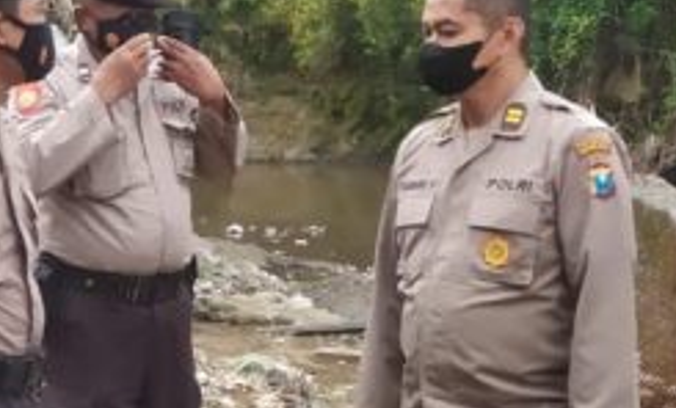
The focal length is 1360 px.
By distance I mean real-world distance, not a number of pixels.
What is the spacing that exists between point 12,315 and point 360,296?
29.9 ft

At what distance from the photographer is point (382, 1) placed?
22038 mm

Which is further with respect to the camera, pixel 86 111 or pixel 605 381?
pixel 86 111

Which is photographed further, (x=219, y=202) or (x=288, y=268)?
(x=219, y=202)

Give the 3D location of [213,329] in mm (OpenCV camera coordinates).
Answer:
(-835, 846, 9153)

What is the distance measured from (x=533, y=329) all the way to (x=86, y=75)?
4.77 ft

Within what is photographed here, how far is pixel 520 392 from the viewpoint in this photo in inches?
111

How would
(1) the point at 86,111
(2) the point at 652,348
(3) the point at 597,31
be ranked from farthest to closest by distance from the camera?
1. (3) the point at 597,31
2. (2) the point at 652,348
3. (1) the point at 86,111

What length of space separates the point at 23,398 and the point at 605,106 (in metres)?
14.6

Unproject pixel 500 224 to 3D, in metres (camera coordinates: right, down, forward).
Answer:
(0.32, 0.04, 2.83)

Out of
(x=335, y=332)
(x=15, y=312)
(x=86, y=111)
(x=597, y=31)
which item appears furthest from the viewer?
(x=597, y=31)

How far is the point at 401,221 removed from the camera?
10.1 feet

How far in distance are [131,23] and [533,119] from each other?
1212mm

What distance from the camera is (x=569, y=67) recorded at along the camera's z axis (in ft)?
55.1

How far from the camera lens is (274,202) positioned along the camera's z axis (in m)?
18.8

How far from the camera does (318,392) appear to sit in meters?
7.61

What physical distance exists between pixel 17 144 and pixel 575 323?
138cm

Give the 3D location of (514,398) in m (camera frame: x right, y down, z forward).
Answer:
(0.35, 0.39, 2.83)

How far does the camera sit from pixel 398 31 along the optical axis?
2197cm

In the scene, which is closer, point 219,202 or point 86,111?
point 86,111

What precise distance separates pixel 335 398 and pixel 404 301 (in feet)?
14.9

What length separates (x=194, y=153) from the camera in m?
3.85

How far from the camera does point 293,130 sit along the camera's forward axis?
24775mm
